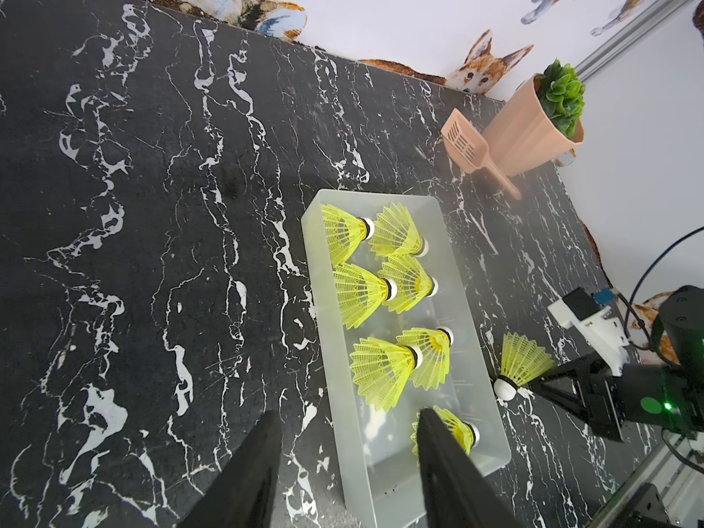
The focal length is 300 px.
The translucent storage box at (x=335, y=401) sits 0.29 m from the camera.
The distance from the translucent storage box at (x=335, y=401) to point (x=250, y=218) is 0.20 m.
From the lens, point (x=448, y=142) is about 0.50 m away.
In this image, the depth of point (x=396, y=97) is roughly 0.50 m.
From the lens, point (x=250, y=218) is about 0.32 m away.
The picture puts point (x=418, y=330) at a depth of 0.33 m.
